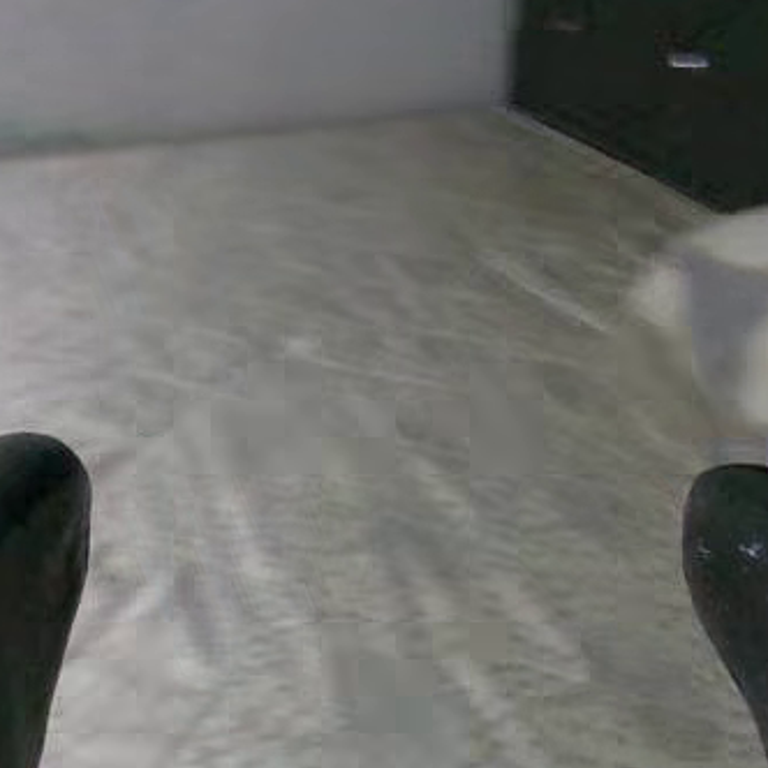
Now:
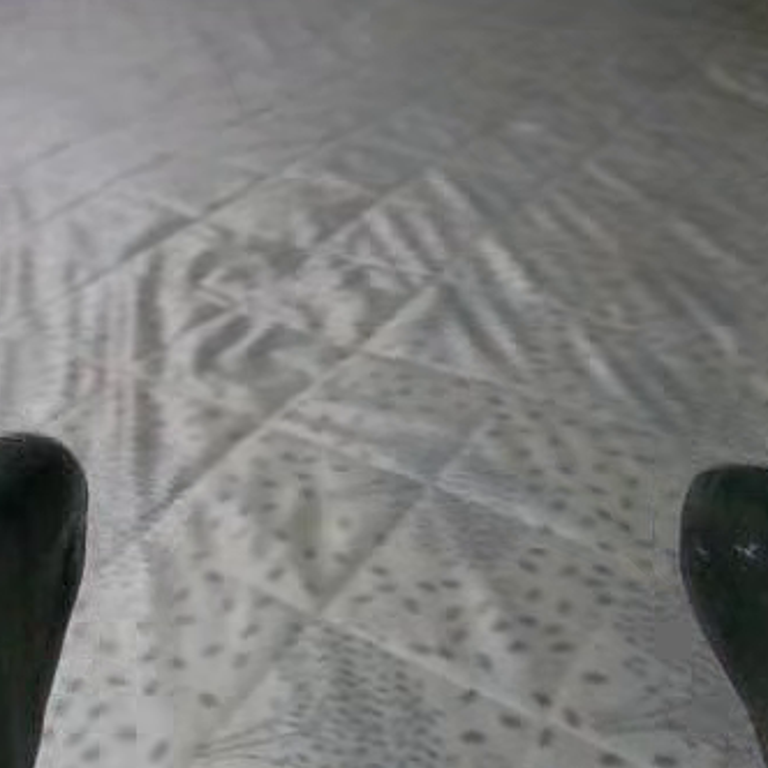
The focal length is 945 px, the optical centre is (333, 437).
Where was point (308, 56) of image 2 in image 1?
[103, 258]
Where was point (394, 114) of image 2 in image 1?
[173, 332]
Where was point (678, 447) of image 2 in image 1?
[370, 758]
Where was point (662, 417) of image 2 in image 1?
[361, 720]
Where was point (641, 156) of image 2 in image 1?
[402, 373]
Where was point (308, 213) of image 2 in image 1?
hidden
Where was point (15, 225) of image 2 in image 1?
out of view
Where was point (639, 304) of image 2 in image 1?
[365, 571]
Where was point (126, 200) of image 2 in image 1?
out of view
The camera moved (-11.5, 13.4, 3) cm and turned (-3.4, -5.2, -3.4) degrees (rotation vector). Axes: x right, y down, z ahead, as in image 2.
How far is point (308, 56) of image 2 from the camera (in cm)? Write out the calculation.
In image 1: (103, 258)
Lens distortion: small
Corrected for the turn = (103, 258) rotated by (3.4, 5.2, 3.4) degrees = (202, 192)
Disparity in y = 192 - 56 = 136 px
Pixels from centre = 192 - 437 = -245 px
Depth = (focal length * move down - pixels from centre * move ahead) / disparity = (945 * 13.4 - (-245) * 3) / 136 = (12663 - (-735)) / 136 = 13398 / 136 = 98.5 cm
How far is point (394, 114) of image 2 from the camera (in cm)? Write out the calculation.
In image 1: (173, 332)
Lens distortion: small
Corrected for the turn = (173, 332) rotated by (3.4, 5.2, 3.4) degrees = (267, 269)
Disparity in y = 269 - 114 = 155 px
Pixels from centre = 269 - 437 = -168 px
Depth = (focal length * move down - pixels from centre * move ahead) / disparity = (945 * 13.4 - (-168) * 3) / 155 = (12663 - (-504)) / 155 = 13167 / 155 = 84.9 cm
